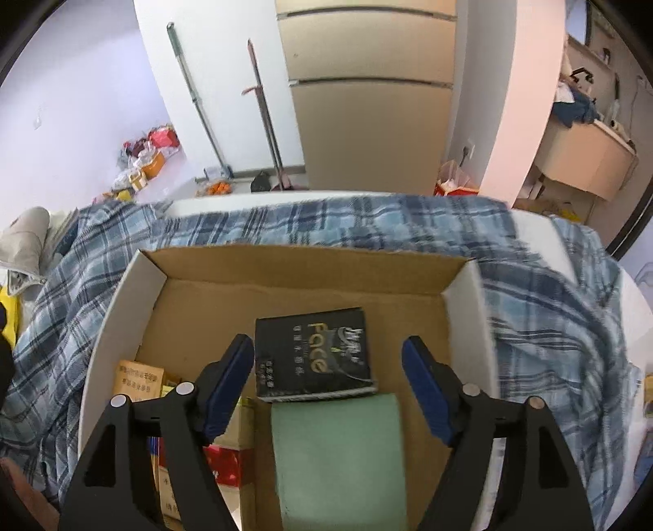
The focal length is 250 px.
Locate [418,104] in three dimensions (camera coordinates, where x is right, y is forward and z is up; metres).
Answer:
(0.295, 0.627, 0.536)

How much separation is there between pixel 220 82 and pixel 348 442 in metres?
1.530

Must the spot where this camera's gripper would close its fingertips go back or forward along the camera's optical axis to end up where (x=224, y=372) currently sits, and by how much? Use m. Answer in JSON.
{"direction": "back", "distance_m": 0.046}

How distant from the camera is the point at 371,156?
83.6cm

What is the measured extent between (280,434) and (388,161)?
0.919 meters

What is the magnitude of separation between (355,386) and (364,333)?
0.029 meters

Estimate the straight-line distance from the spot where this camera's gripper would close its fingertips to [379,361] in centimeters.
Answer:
3.8

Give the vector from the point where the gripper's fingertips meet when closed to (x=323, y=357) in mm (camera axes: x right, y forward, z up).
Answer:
(-2, -3, -8)

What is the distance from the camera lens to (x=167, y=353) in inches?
6.03

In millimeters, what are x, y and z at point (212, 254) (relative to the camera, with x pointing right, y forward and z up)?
(-77, 159, 13)

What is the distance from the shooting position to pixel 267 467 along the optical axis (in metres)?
0.110

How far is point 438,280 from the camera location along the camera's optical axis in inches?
5.90

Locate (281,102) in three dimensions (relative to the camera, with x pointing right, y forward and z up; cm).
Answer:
(-22.9, 107.6, 88.8)

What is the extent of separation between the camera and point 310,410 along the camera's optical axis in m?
0.121

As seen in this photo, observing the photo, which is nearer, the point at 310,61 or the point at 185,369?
the point at 185,369

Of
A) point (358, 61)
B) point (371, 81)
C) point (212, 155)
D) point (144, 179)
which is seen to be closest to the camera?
point (358, 61)

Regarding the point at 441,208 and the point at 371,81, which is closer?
the point at 441,208

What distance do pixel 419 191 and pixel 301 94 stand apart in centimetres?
59.0

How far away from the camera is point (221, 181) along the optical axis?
1.508m

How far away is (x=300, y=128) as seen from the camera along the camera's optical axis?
30.28 inches

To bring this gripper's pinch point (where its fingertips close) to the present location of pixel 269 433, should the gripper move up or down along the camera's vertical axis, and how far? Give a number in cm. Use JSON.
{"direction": "down", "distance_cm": 5.7}

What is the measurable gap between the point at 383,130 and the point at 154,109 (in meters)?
2.915

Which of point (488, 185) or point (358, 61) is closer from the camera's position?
point (358, 61)

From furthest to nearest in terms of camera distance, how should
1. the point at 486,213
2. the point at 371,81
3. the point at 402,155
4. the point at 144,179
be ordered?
the point at 144,179, the point at 402,155, the point at 371,81, the point at 486,213

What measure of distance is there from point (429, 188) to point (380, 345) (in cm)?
94.1

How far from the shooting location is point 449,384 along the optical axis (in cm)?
7.6

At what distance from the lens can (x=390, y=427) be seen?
11.3 cm
